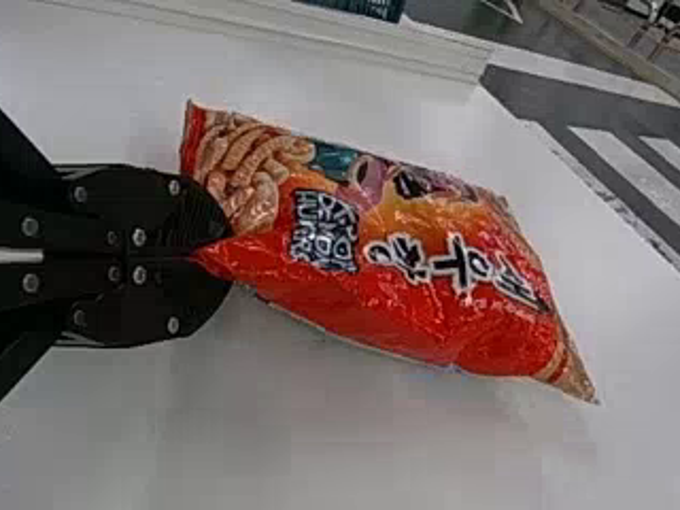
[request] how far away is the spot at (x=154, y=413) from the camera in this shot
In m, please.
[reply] From the lens, the spot at (x=154, y=413) is about 0.182 meters away.
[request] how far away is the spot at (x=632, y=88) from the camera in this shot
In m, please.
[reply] From the lens, the spot at (x=632, y=88) is about 4.770 meters away.
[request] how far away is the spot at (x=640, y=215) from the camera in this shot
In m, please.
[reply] From the lens, the spot at (x=640, y=215) is about 2.390 meters away.
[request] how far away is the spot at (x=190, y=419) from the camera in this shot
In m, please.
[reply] From the lens, the spot at (x=190, y=419) is about 0.184 meters away.
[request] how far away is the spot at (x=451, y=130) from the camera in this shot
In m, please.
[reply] From the lens, the spot at (x=451, y=130) is about 0.457 meters away.
